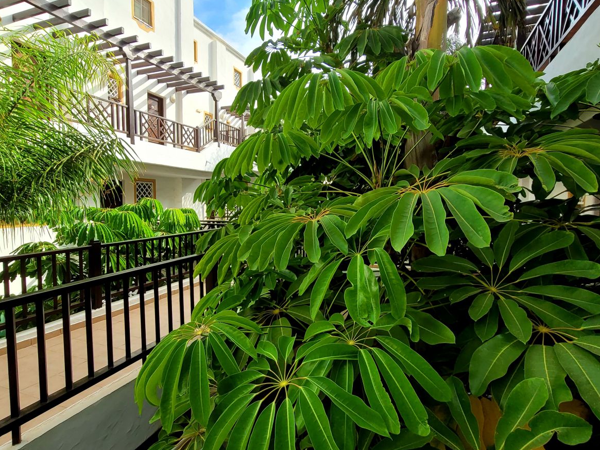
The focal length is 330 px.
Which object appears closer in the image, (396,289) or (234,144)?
(396,289)

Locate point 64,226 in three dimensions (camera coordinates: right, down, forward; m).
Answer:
(-2.99, 0.02, 4.14)

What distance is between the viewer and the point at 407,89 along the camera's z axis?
0.95m

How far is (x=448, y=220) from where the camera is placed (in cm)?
109

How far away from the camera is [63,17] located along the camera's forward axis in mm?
4891

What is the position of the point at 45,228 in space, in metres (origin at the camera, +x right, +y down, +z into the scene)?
(-4.04, 0.06, 5.18)

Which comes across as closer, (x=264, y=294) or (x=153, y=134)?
(x=264, y=294)

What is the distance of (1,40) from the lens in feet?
8.87

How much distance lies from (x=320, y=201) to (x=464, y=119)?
62 cm

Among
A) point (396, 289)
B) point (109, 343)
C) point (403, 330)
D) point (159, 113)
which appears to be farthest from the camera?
point (159, 113)

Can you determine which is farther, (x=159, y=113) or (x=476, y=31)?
(x=159, y=113)

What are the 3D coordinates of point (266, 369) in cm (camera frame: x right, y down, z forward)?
(-8, 33, 76)

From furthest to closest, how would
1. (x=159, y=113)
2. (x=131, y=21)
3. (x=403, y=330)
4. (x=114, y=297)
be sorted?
(x=159, y=113) > (x=131, y=21) > (x=114, y=297) > (x=403, y=330)

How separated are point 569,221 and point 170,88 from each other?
979 centimetres

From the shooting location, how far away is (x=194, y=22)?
32.4 feet

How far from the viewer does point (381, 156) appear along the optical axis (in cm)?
157

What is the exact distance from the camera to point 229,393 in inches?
27.7

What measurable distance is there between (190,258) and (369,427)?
5.48ft

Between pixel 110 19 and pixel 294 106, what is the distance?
819 centimetres

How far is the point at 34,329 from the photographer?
250cm

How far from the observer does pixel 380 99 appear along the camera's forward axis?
872 mm

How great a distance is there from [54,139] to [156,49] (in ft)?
21.7

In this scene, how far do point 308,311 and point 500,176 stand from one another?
2.17 ft
